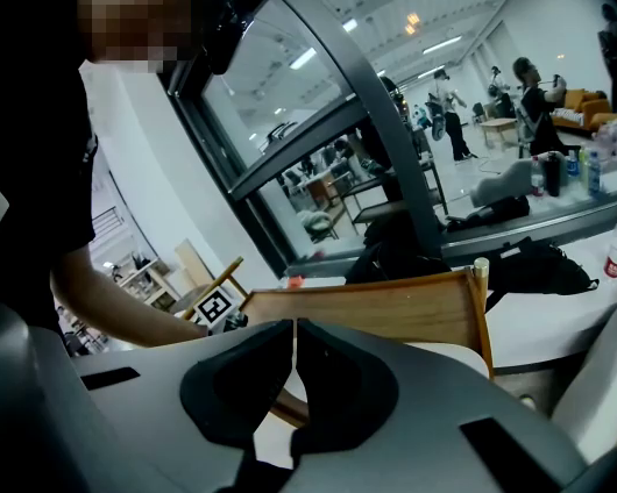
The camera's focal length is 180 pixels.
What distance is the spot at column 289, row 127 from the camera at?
69 cm

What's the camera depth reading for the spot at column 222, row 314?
28 cm

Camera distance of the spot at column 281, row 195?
132 cm

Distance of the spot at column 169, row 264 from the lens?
218 cm

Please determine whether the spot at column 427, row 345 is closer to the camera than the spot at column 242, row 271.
yep

